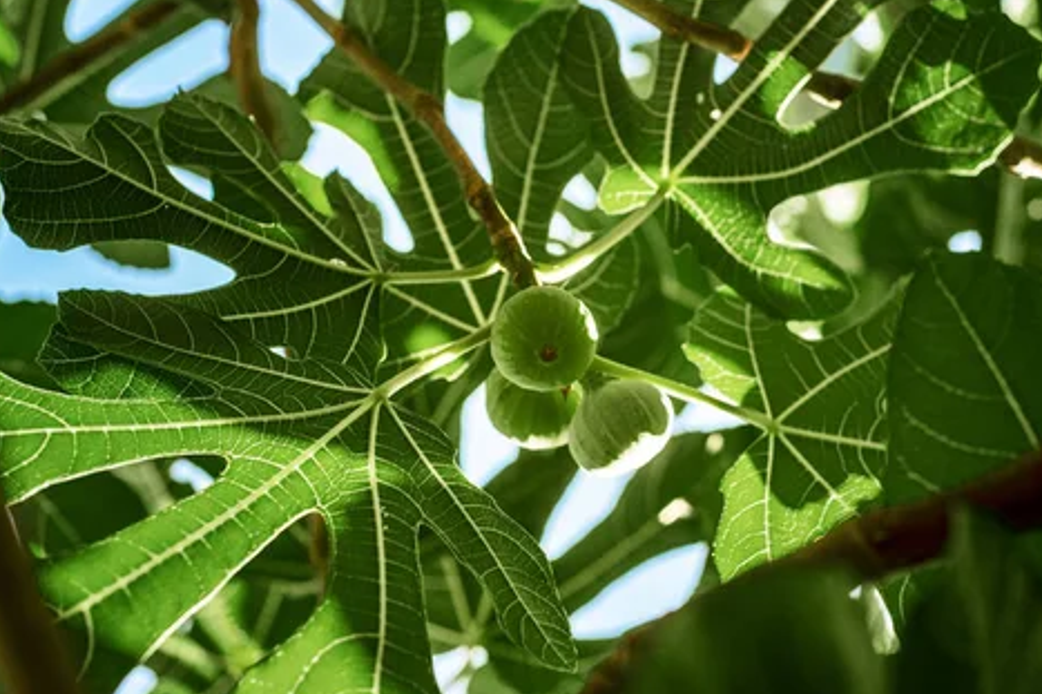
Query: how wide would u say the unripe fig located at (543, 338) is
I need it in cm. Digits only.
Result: 3.4
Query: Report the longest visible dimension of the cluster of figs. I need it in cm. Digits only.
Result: 6.8
